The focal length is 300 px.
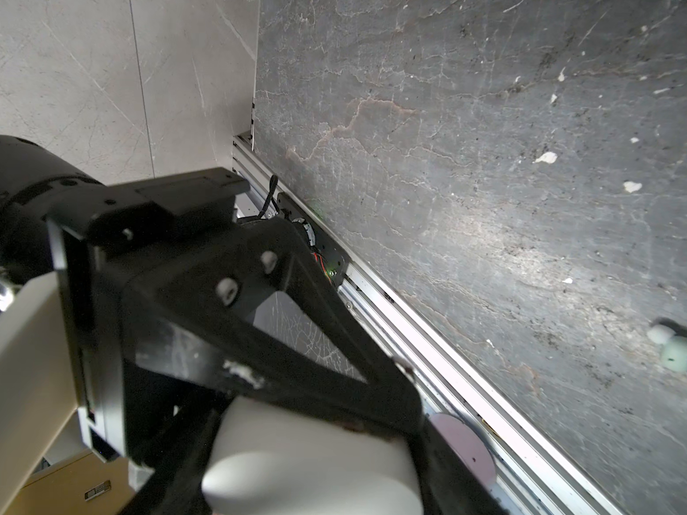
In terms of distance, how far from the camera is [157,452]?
9.2cm

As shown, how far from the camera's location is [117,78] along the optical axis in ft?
1.518

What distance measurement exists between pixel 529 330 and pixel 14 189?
348mm

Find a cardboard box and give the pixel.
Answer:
[55,500]

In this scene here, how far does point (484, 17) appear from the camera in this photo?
0.250 metres

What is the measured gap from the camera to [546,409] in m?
0.285

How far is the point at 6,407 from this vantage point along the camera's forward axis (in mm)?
62

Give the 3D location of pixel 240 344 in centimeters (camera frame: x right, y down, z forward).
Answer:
(-2.5, 1.9, 6.8)

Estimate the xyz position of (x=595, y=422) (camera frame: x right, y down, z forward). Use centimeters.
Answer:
(19.9, 12.3, 26.0)

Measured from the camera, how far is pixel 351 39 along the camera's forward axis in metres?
0.351

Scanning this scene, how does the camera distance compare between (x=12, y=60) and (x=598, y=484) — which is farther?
(x=12, y=60)

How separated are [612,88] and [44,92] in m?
0.681

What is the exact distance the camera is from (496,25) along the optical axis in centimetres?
24.6

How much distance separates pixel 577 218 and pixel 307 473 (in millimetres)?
257

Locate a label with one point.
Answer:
(97, 491)

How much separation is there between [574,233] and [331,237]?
29.4 centimetres

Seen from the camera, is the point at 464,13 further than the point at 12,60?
No

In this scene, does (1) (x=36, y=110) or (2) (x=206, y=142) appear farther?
(2) (x=206, y=142)

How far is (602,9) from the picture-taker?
8.04 inches
